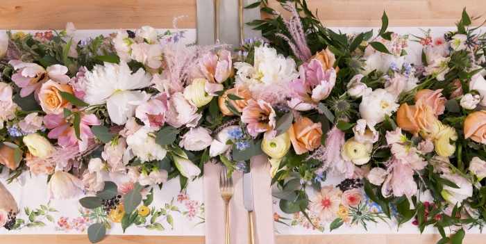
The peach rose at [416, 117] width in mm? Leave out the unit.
68
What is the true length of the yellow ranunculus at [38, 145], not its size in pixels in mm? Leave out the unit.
57
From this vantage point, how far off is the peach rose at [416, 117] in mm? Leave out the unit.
989
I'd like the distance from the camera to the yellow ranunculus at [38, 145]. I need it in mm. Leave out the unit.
1013
